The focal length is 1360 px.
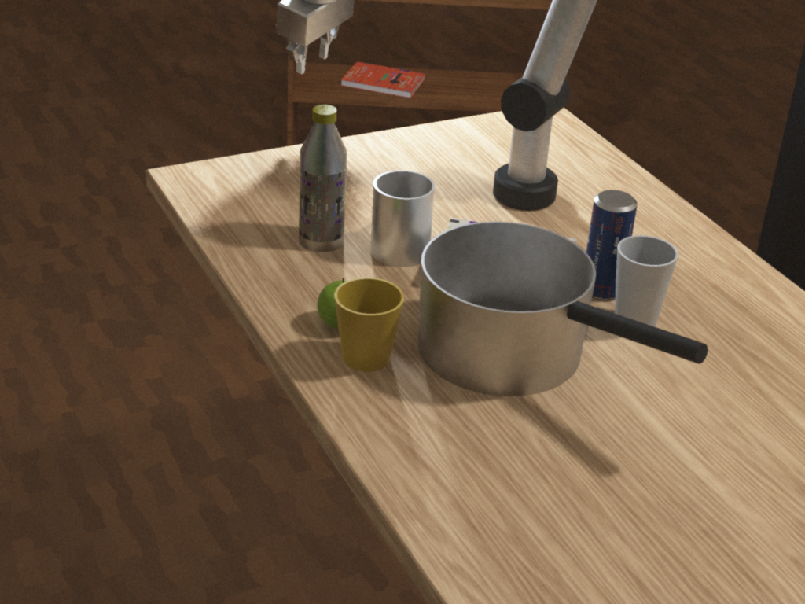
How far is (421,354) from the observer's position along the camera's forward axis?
1588mm

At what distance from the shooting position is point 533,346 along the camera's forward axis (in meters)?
1.50

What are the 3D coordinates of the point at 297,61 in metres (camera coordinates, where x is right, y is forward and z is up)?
(-0.153, 1.979, 0.350)

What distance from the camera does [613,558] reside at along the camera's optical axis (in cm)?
132.2

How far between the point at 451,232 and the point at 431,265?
0.05 m

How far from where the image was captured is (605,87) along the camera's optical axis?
4315 millimetres

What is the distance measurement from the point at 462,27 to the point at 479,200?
2.88 m

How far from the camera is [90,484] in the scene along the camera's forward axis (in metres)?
2.60

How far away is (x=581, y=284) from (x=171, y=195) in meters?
0.61

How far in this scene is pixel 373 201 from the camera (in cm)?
173.8

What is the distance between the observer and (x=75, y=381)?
2869 millimetres

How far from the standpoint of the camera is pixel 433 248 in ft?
5.24

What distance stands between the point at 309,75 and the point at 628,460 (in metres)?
2.29

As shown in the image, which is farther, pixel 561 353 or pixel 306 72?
pixel 306 72

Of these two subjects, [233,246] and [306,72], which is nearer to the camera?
[233,246]

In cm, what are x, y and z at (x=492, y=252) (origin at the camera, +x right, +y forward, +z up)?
(11.0, 165.5, 6.1)

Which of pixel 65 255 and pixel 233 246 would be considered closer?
pixel 233 246
